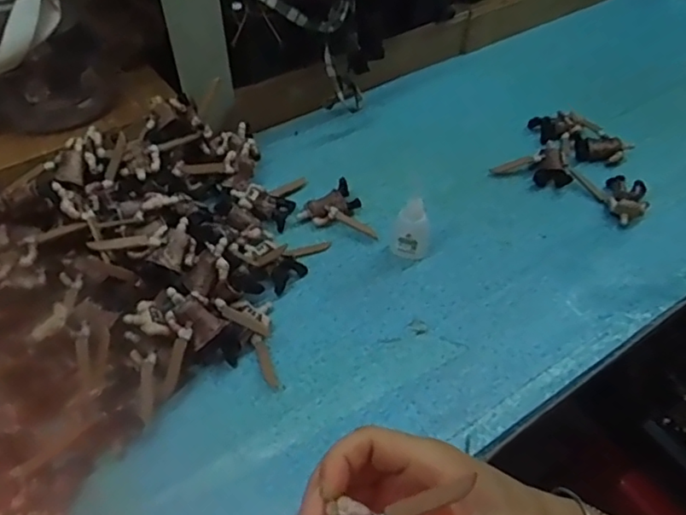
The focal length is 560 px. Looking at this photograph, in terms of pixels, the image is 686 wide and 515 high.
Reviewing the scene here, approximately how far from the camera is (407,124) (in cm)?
66.2

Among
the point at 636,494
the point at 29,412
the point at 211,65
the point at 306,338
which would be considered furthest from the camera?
the point at 636,494

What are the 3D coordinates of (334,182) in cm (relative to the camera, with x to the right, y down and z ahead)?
(-0.9, -7.5, 56.9)

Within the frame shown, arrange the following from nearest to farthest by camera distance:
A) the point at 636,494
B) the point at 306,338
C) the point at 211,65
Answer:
the point at 306,338
the point at 211,65
the point at 636,494

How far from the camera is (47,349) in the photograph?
1.361ft

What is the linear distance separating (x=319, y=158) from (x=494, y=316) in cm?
25.9

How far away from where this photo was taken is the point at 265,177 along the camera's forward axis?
0.59m

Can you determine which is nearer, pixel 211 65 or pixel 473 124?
pixel 211 65

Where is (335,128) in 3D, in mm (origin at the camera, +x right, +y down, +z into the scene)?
(-8, -151, 658)

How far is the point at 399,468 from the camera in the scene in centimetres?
26.7

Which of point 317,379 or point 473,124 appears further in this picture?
point 473,124

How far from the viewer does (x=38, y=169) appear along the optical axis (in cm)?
48.9

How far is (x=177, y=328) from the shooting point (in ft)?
1.37

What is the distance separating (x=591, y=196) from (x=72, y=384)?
1.680ft

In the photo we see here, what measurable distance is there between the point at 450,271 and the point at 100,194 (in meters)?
0.32

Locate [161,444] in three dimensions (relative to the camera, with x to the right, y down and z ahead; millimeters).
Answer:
(-130, 134, 404)

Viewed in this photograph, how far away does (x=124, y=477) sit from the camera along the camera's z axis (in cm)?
38.9

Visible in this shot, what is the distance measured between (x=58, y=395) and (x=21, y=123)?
0.982 ft

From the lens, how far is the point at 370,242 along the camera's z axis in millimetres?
534

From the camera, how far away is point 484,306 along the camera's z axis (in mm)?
491

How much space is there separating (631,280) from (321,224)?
0.952ft

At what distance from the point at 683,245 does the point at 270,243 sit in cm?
39.2

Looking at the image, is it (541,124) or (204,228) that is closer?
(204,228)
